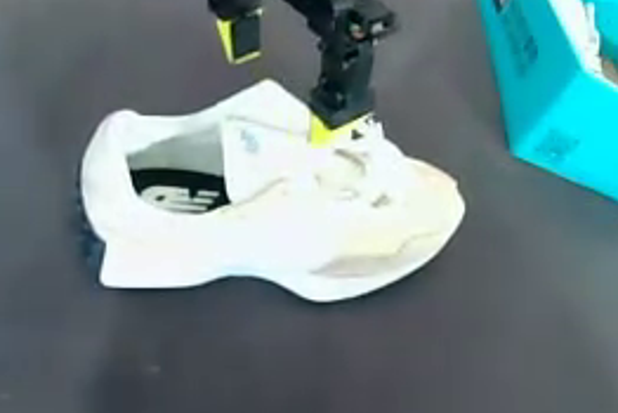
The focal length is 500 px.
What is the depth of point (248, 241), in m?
0.305
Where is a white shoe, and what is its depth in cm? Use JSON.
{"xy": [354, 204], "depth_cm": 30.9}
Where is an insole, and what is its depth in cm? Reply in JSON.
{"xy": [182, 192], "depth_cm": 34.5}
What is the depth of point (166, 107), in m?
0.435
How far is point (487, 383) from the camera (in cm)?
35.8
